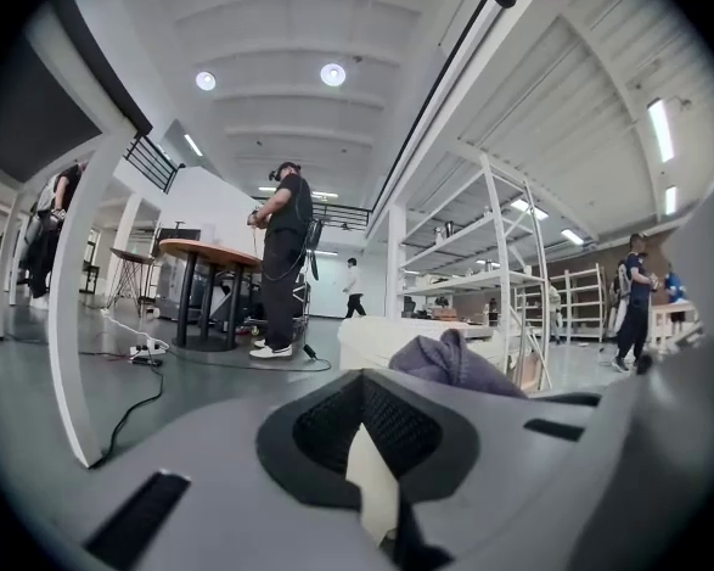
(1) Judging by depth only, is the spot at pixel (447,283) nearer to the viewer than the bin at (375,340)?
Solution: No
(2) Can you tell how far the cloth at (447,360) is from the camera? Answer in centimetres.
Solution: 12.3
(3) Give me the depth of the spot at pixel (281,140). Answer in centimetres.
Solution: 498.9
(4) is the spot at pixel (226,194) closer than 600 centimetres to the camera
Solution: Yes
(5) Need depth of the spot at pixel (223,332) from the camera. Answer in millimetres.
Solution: 1798
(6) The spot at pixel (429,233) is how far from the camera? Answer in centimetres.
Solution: 245.1
